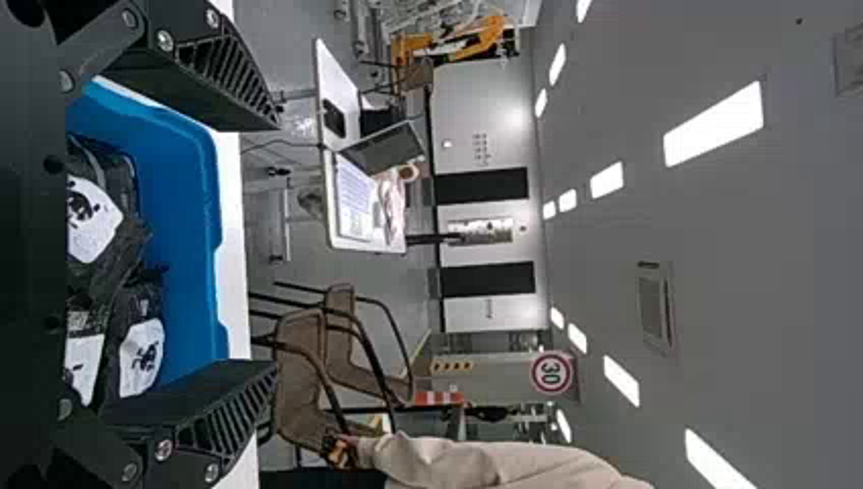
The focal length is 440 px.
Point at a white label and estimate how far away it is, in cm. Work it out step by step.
Location: (94, 214)
Endpoints: (95, 184), (95, 259)
Span in pixels = 259 - 184 = 75 px
True span ≈ 6.0 cm
Depth = focal length * true span / span in pixels = 440 * 6.0 / 75 = 35.2 cm
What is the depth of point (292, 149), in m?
2.793
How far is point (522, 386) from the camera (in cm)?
791.7
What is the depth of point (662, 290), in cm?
392.2
